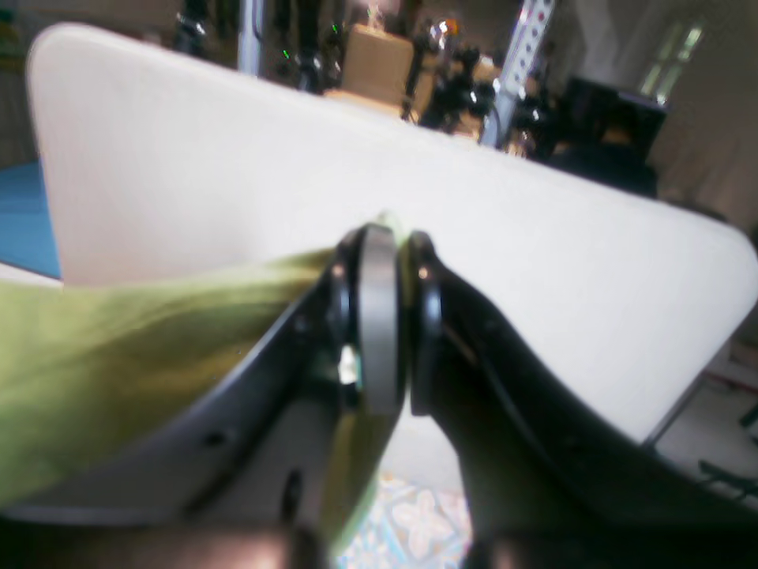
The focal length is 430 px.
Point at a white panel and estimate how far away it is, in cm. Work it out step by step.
Pixel: (282, 174)
Opposite edges: (38, 142), (723, 344)
Size in the image = √((723 - 38)² + (344 - 142)²) = 714 px
Real size ≈ 70.9 cm
Distance from the camera = focal length · real size / size in the image = 430 · 70.9 / 714 = 42.7 cm
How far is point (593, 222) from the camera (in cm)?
37.6
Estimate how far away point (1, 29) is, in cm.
123.9
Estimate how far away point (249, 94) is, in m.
0.368
